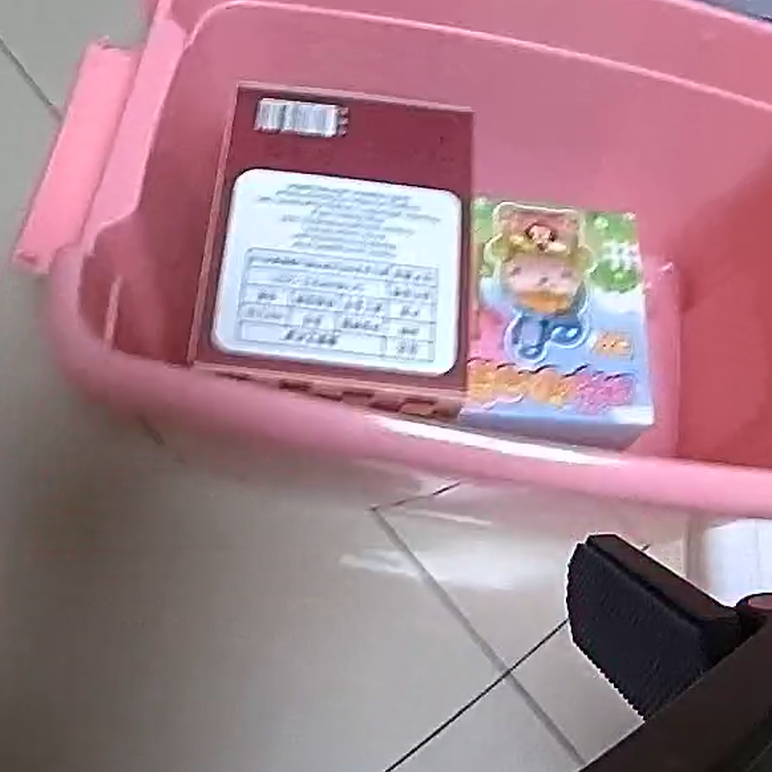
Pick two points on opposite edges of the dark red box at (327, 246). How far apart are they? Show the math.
Actual span ≈ 8.2 cm
Endpoints: (209, 231), (467, 265)
Apparent span = √((467 − 209)² + (265 − 231)²) = 260 px
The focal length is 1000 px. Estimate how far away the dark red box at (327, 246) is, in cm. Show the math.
Depth = focal length × actual span ÷ apparent span = 1000 × 8.2 ÷ 260 = 31.5 cm
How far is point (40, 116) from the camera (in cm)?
49.2
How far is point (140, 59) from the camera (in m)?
0.329
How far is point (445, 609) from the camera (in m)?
0.401
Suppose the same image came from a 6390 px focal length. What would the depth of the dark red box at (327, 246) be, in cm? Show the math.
Depth = focal length × actual span ÷ apparent span = 6390 × 8.2 ÷ 260 = 201.5 cm
